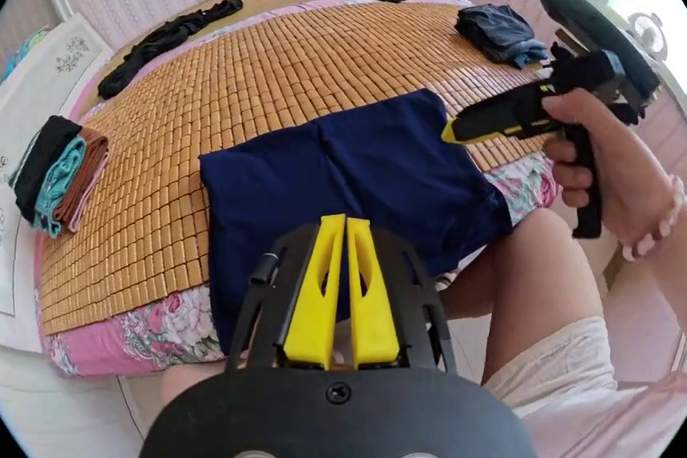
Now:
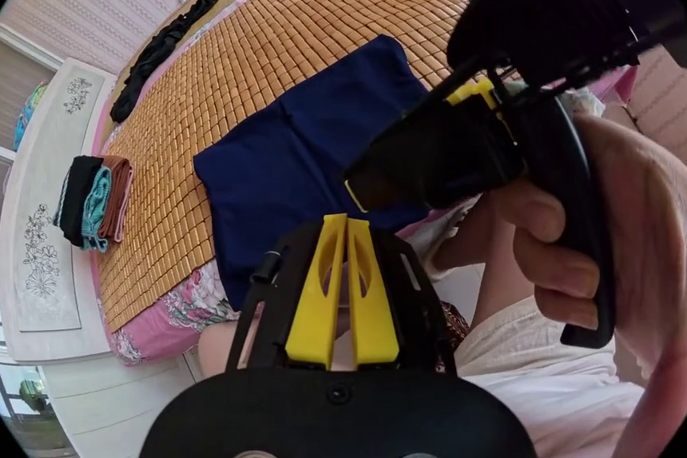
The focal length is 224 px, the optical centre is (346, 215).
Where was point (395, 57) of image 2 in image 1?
[439, 113]
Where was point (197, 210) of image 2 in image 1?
[188, 221]
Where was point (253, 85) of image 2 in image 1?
[279, 100]
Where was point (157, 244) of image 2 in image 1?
[123, 249]
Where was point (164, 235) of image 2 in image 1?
[134, 240]
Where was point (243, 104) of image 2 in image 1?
[265, 116]
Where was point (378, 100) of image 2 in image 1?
[421, 150]
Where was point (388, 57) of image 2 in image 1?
[431, 112]
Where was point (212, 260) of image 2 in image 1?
[201, 287]
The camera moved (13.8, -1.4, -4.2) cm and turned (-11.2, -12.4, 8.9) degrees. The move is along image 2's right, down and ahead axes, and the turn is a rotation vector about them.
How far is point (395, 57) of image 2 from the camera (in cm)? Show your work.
Same point in image 1: (439, 113)
Lens distortion: too large to triangulate
Estimated depth ≈ 36.3 cm
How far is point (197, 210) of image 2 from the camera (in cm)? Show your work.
Same point in image 1: (188, 221)
Lens distortion: too large to triangulate
Estimated depth ≈ 47.6 cm
